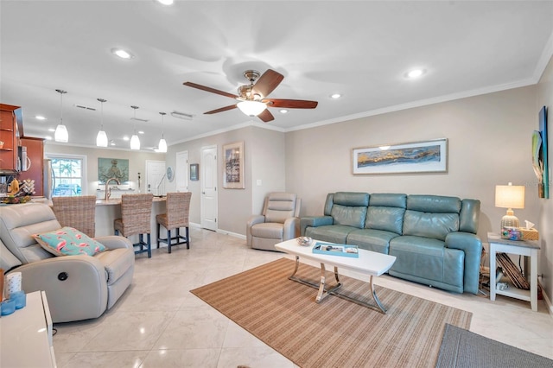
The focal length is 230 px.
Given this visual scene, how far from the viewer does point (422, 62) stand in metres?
2.39

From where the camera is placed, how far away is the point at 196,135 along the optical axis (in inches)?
241

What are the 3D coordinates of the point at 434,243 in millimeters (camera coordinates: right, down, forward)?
(1885, 707, 2805)

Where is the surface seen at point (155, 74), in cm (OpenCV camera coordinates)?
(-136, -123, 264)

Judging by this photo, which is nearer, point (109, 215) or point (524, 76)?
point (524, 76)

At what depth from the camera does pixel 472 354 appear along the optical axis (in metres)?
1.67

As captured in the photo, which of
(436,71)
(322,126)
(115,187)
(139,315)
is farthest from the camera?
(115,187)

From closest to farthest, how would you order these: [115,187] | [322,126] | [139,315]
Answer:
[139,315], [322,126], [115,187]

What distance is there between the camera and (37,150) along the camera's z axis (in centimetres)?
527

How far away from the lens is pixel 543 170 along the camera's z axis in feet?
7.63

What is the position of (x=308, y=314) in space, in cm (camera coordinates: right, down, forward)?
(30, 122, 219)

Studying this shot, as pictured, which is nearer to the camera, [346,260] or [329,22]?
[329,22]

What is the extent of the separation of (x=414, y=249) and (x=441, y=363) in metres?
1.38

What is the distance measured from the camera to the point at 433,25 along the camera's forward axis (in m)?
1.82

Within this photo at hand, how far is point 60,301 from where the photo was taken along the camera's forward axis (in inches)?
76.4

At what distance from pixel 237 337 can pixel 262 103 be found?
2150 mm

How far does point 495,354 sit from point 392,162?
2709mm

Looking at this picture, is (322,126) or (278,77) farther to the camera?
(322,126)

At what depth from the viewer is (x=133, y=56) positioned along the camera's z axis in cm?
226

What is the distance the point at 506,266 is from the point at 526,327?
2.26 ft

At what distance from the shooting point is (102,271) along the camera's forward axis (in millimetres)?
2072

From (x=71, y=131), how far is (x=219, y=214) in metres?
4.09

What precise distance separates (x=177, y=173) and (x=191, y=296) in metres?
5.16
